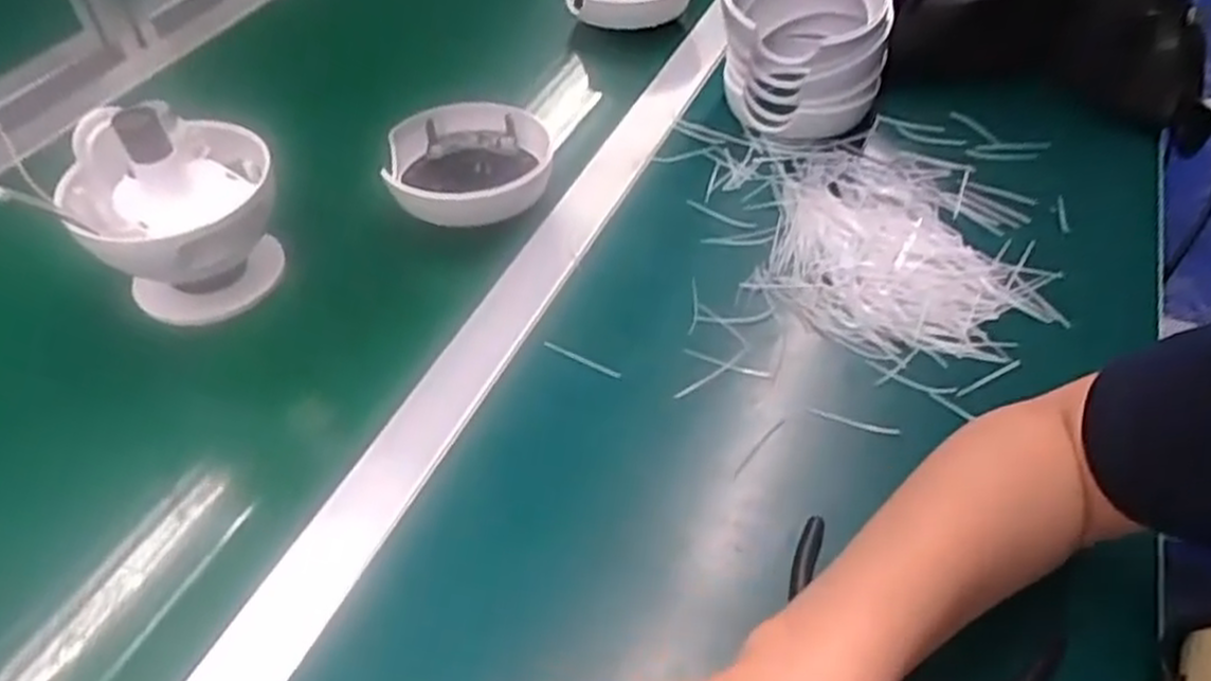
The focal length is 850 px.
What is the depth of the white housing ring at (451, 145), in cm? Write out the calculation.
Opposite edges: (379, 172), (550, 172)
Real size: about 12.1 cm
Apparent size = 550 - 379 = 171 px
Distance from the camera = focal length * real size / apparent size = 850 * 12.1 / 171 = 60.1 cm
